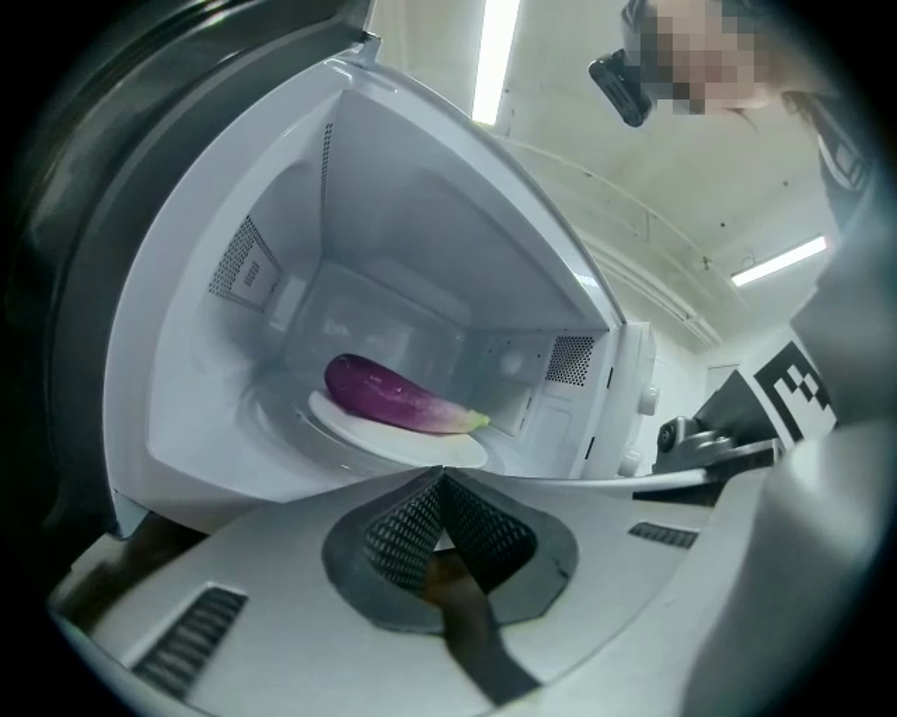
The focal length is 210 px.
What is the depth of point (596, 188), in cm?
170.0
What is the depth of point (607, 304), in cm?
17.6
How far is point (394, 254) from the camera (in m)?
0.22
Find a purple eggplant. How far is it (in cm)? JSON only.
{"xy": [372, 392], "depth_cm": 15.4}
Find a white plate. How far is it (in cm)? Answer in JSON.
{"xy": [412, 448], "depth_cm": 14.4}
